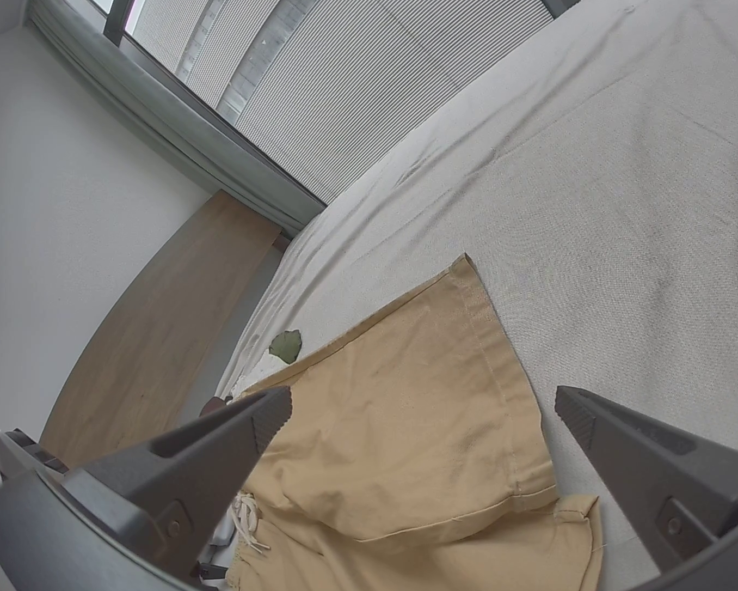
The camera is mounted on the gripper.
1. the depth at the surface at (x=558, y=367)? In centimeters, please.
About 15.7 centimeters
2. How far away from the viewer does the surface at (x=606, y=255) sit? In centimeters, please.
About 15.7 centimeters
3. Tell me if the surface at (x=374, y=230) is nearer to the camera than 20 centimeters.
Nope
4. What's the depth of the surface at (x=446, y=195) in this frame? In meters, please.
About 0.402 meters
